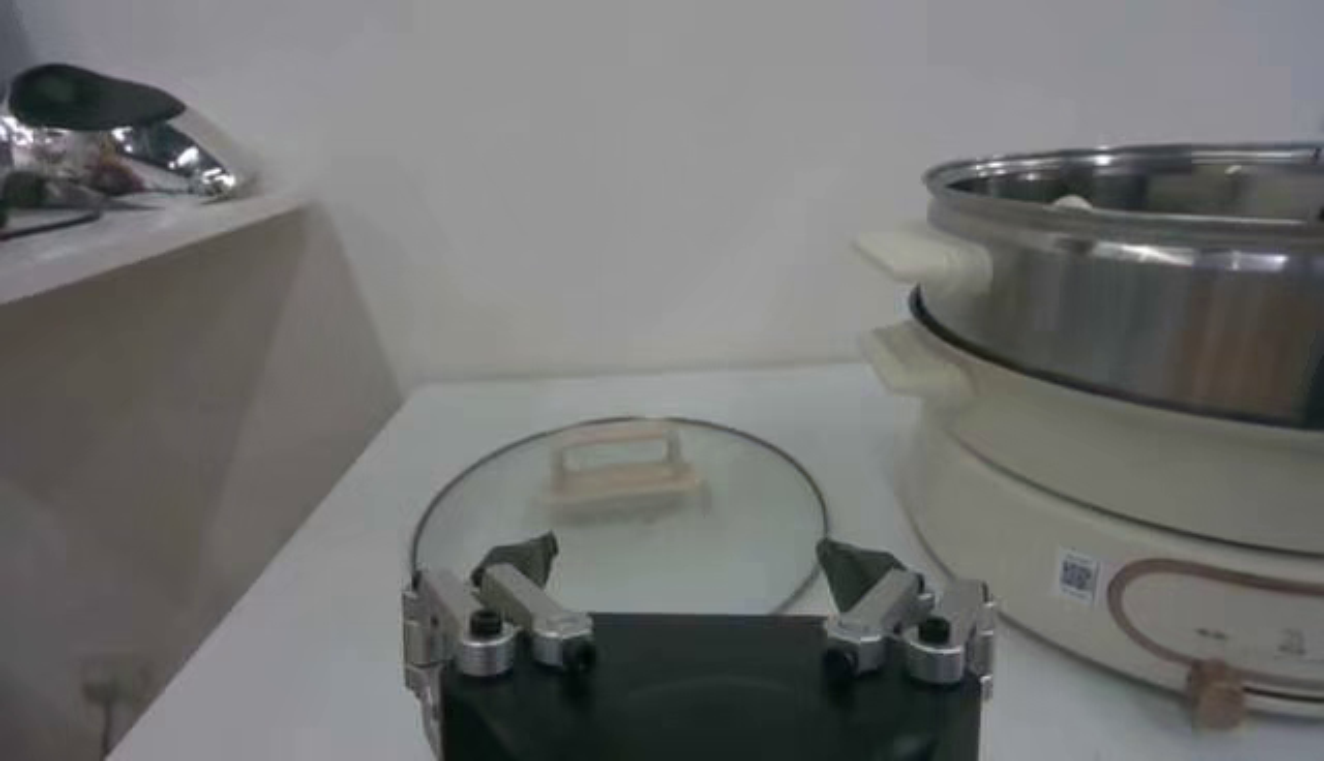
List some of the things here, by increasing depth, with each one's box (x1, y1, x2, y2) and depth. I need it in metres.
1. shiny metal kitchen utensil: [861, 145, 1324, 428], 0.243 m
2. white electric cooker: [861, 321, 1324, 726], 0.285 m
3. glass pot lid: [412, 418, 828, 614], 0.471 m
4. shiny metal kitchen utensil: [0, 64, 254, 209], 0.546 m

